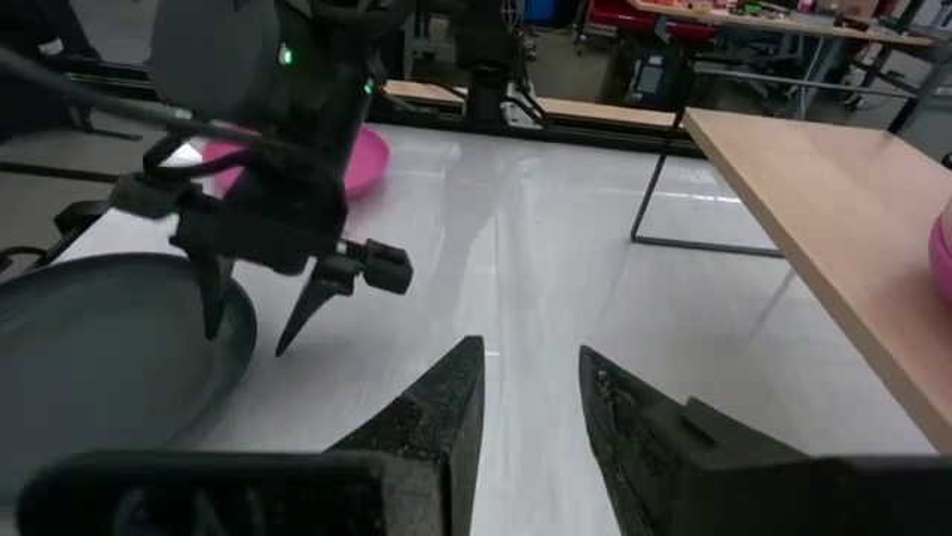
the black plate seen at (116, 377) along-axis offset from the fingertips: 173 mm
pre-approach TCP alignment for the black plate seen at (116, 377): left: 249 mm / down: 121 mm
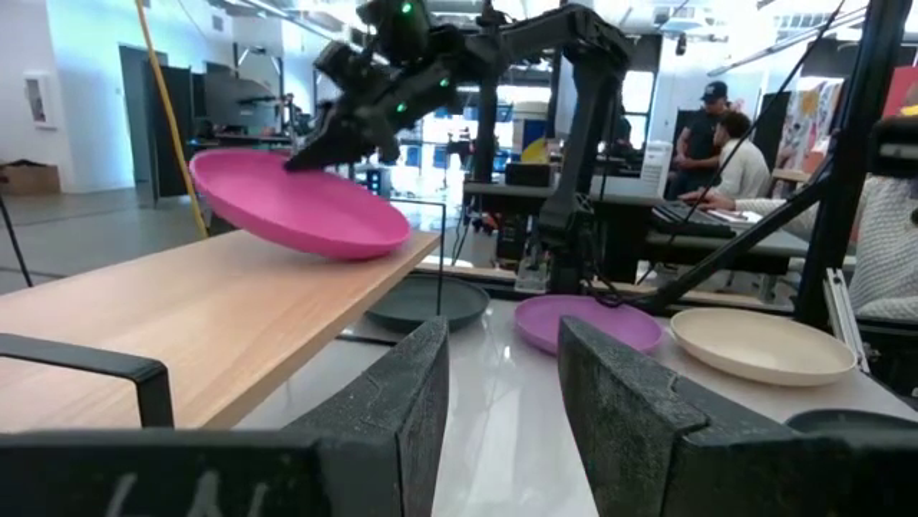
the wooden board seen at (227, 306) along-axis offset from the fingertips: 174 mm
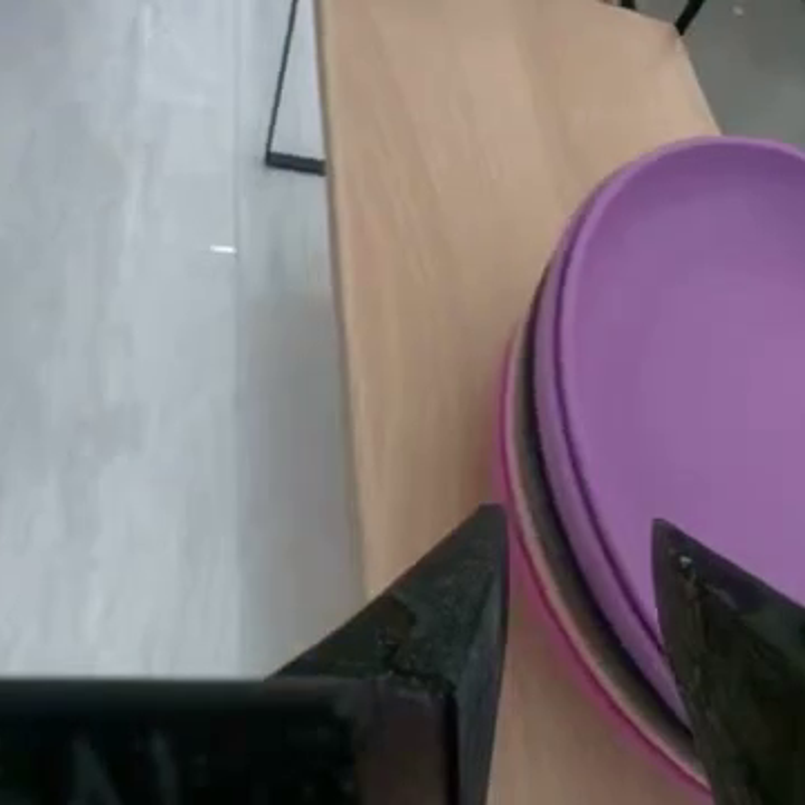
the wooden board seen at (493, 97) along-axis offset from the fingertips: 226 mm
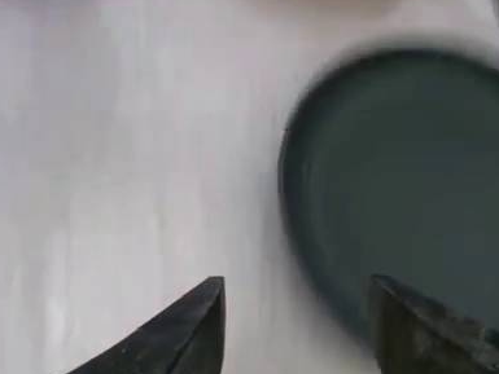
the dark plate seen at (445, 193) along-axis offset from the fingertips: 136 mm
